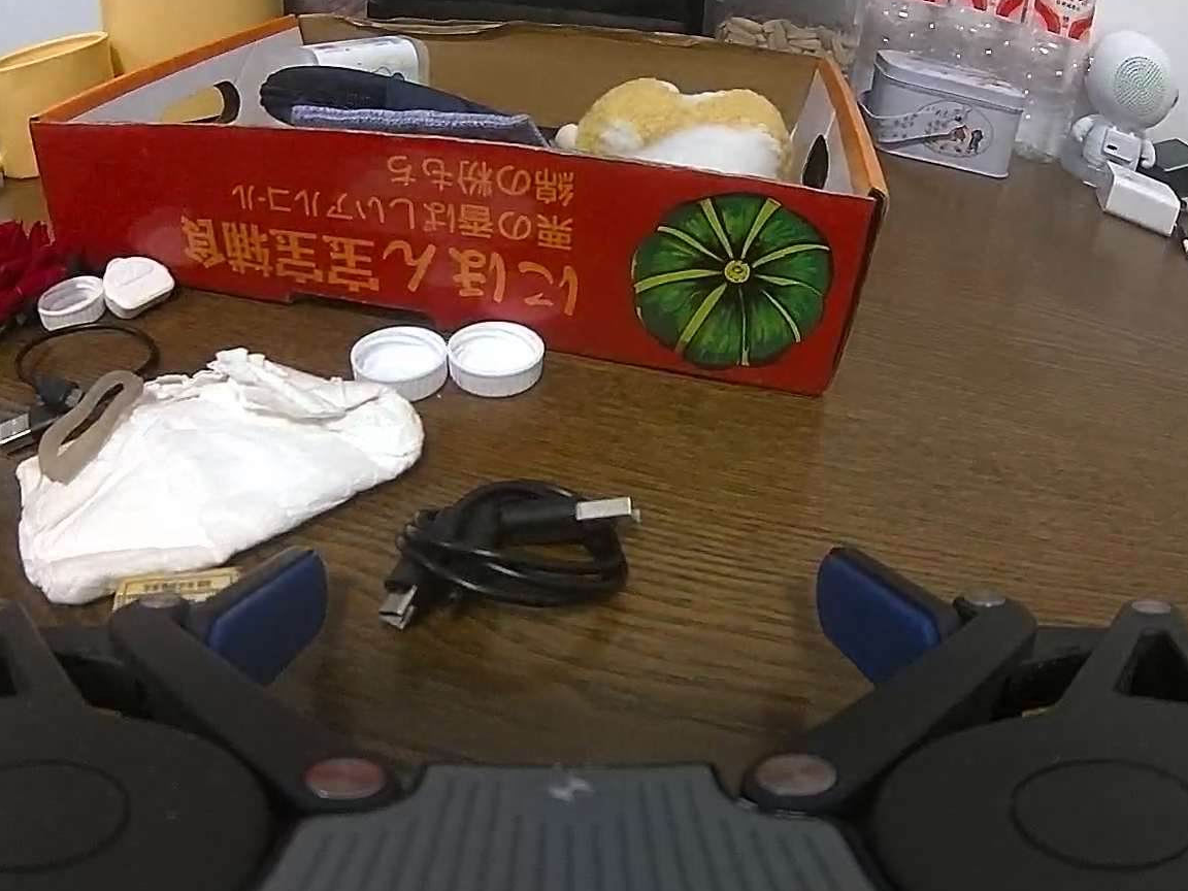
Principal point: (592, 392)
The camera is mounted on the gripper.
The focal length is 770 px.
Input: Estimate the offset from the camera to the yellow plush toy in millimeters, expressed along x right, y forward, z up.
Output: (31, 338, 111)
